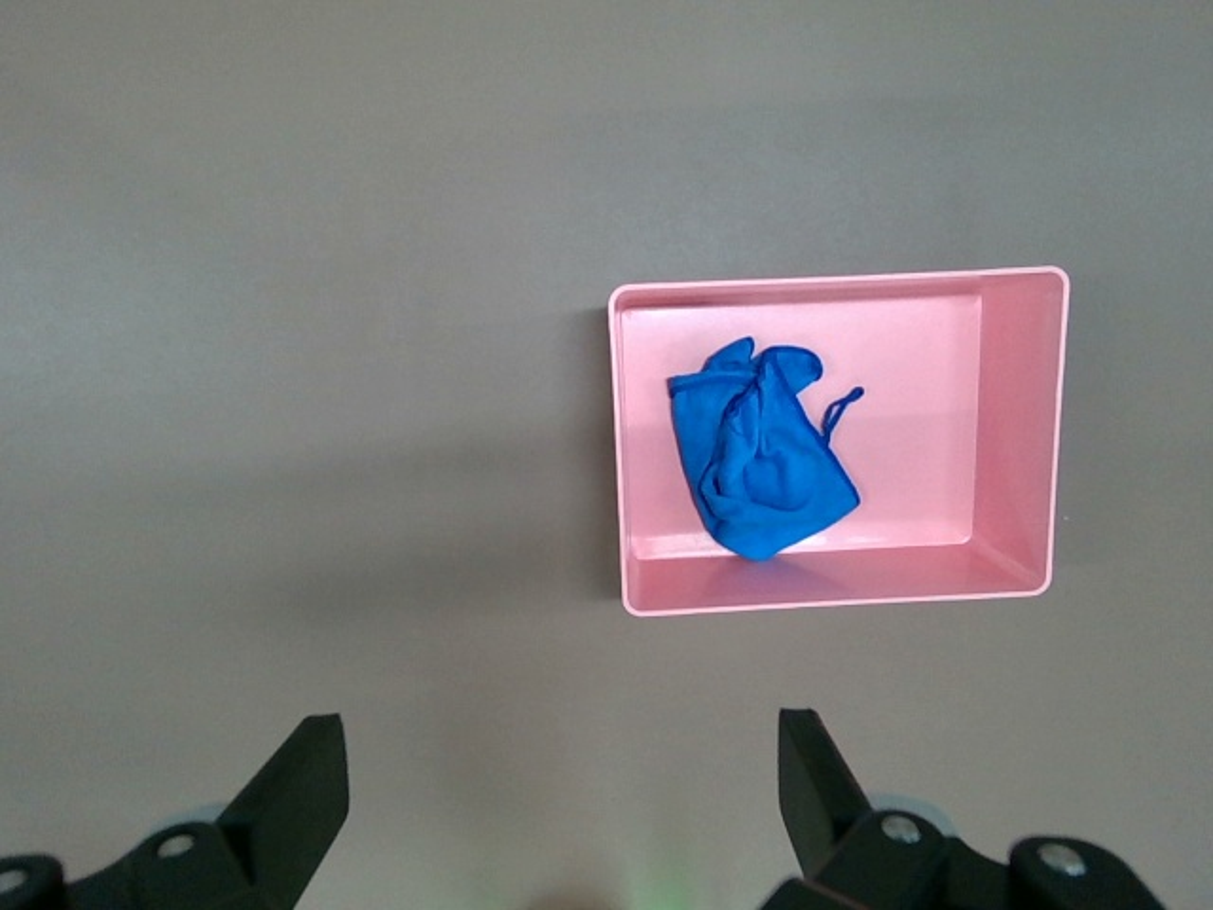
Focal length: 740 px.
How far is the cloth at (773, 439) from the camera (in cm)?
60.7
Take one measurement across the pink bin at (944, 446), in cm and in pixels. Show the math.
Actual size ≈ 33.0 cm
Opposite edges: (617, 451), (1058, 430)
Size in the image = √((1058 - 617)² + (451 - 430)²) = 441 px
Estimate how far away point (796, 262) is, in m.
0.590
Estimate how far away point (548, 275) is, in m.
0.592
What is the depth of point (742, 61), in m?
0.561
